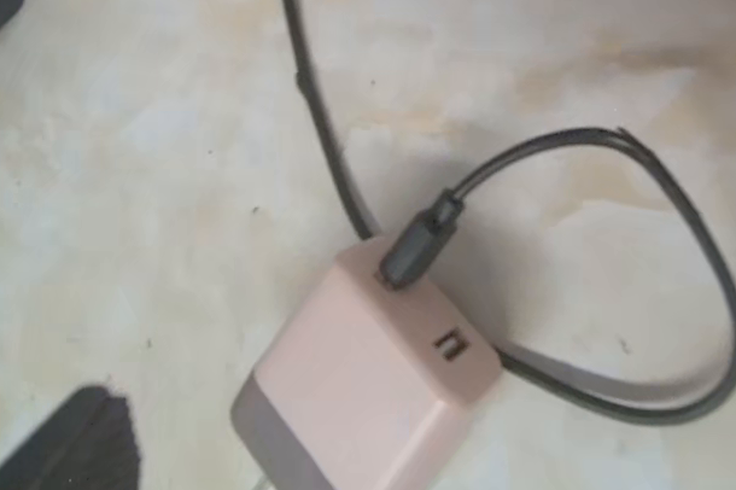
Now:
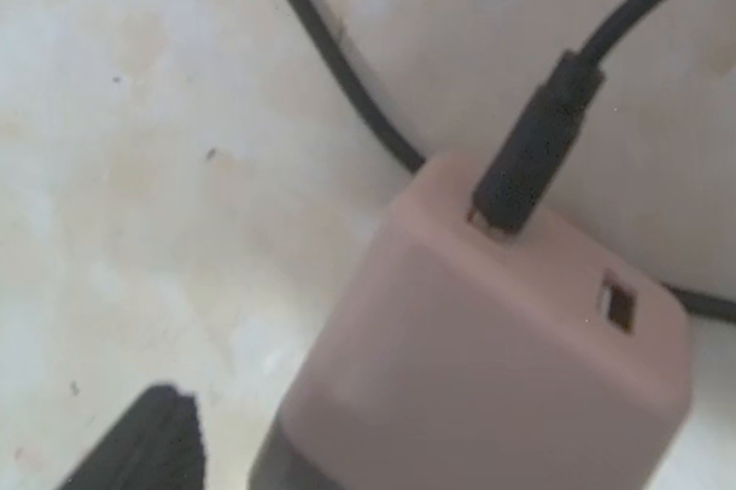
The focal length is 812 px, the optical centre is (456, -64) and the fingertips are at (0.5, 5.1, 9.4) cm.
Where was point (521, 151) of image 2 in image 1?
[410, 242]
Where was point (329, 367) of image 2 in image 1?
[282, 348]
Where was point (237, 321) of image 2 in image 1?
[250, 320]
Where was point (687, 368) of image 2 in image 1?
[483, 393]
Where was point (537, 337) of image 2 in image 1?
[393, 352]
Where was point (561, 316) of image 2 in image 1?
[410, 342]
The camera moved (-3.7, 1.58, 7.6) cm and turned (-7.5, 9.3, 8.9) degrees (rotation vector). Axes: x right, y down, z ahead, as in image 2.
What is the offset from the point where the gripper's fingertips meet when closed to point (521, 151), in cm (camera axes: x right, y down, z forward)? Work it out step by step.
Same point in image 1: (410, 242)
Lens distortion: small
Corrected for the turn = (410, 242) rotated by (7.5, -9.3, -8.9) degrees = (320, 144)
Disparity in x = 320 - 521 = -201 px
Pixels from centre = 320 - 456 = -136 px
Depth = (focal length * move right - pixels from centre * move ahead) / disparity = (812 * (-3.7) - (-136) * 7.6) / (-201) = (-3004.4 - (-1033.6)) / (-201) = -1970.8 / (-201) = 9.8 cm
Right of the camera ≈ 0.8 cm
Down from the camera ≈ 2.4 cm
From the fingertips = (right, down, depth) - fingertips = (0.8, 2.4, 9.8) - (0.5, 5.1, 9.4) = (0.3, -2.7, 0.4) cm
Would closing now pinch that exact spot? no
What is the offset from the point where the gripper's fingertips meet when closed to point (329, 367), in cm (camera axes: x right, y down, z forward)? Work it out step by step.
Same point in image 1: (282, 348)
Lens distortion: small
Corrected for the turn = (282, 348) rotated by (7.5, -9.3, -8.9) degrees = (211, 267)
Disparity in x = 211 - 329 = -118 px
Pixels from centre = 211 - 456 = -245 px
Depth = (focal length * move right - pixels from centre * move ahead) / disparity = (812 * (-3.7) - (-245) * 7.6) / (-118) = (-3004.4 - (-1862)) / (-118) = -1142.4 / (-118) = 9.7 cm
Right of the camera ≈ -1.5 cm
Down from the camera ≈ 4.8 cm
From the fingertips = (right, down, depth) - fingertips = (-1.5, 4.8, 9.7) - (0.5, 5.1, 9.4) = (-2.0, -0.3, 0.3) cm
Would closing now pinch that exact spot? maybe
